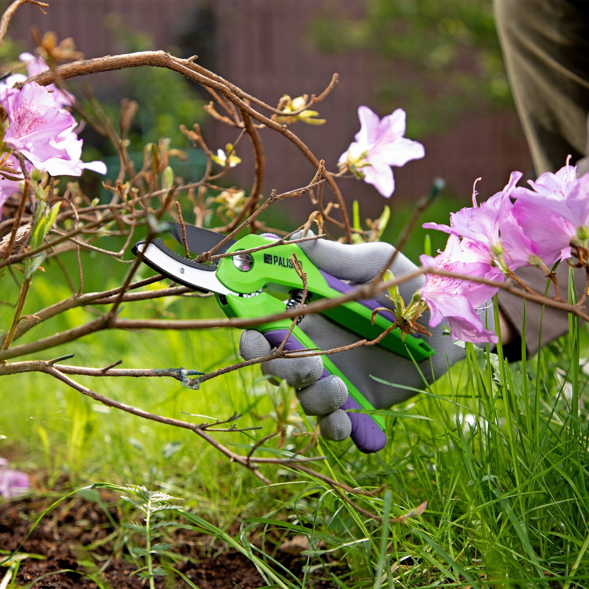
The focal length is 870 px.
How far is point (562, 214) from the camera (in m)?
0.431
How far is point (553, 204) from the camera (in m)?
0.428
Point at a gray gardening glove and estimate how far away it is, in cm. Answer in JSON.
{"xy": [356, 358], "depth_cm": 61.1}
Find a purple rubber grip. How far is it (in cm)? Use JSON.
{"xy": [359, 421], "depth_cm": 55.1}
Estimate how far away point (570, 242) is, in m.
0.441
